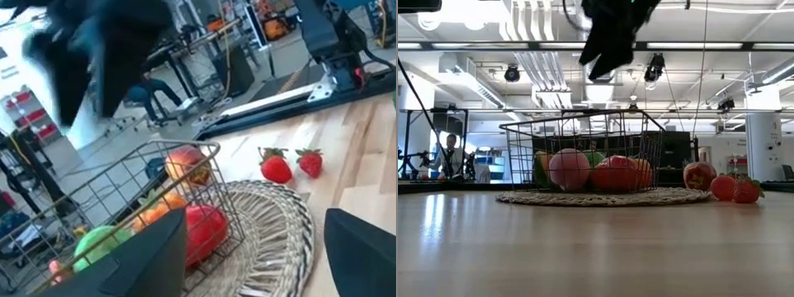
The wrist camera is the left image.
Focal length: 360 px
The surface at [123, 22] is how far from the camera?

roughly 28.4 cm

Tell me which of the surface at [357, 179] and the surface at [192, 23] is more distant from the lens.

the surface at [192, 23]

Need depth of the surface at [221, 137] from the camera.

roughly 82.0 cm

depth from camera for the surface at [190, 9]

roughly 465.3 cm

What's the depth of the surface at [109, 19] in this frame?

roughly 27.9 cm

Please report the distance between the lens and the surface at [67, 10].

roughly 32.6 cm

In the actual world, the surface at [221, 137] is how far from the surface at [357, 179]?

roughly 42.4 cm

